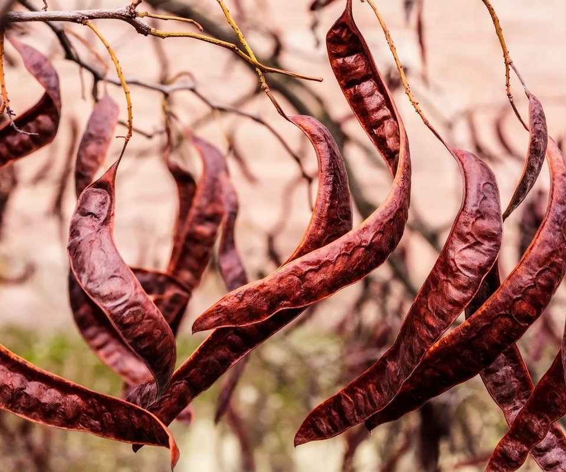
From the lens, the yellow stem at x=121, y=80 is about 36.6cm away.
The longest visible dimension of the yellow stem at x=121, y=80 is 5.2cm.
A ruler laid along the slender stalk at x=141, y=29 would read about 11.1cm.
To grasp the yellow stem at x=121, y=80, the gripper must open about 0.2cm.
